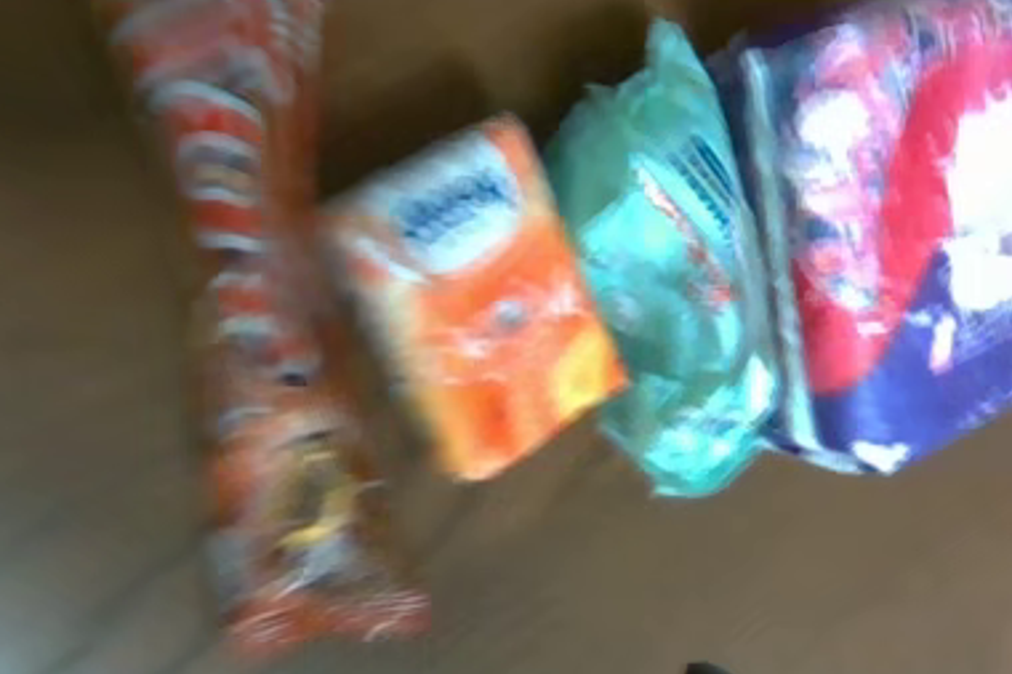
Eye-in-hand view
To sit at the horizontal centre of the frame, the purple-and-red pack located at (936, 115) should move left.
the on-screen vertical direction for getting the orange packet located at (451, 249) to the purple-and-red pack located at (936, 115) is up
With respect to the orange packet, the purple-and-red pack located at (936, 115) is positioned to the right in the frame.
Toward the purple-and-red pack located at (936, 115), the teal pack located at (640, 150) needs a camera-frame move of 7.8 centimetres right, 1.3 centimetres up and 1.3 centimetres forward.
